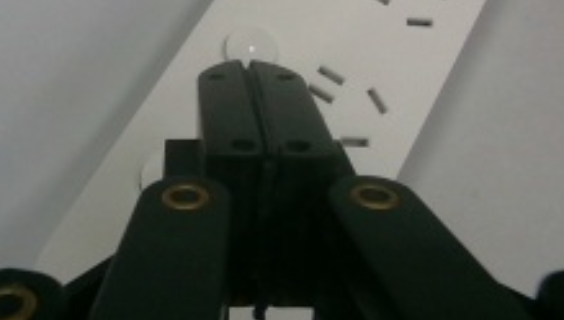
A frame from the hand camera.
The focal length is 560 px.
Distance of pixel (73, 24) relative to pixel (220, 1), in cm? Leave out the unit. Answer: 5.6
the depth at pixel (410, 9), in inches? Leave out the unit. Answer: 6.6
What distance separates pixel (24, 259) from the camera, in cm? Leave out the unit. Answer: 15.6
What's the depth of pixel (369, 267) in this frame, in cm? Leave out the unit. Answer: 6.6
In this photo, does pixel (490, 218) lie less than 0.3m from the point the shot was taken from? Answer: yes
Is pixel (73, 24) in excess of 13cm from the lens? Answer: yes
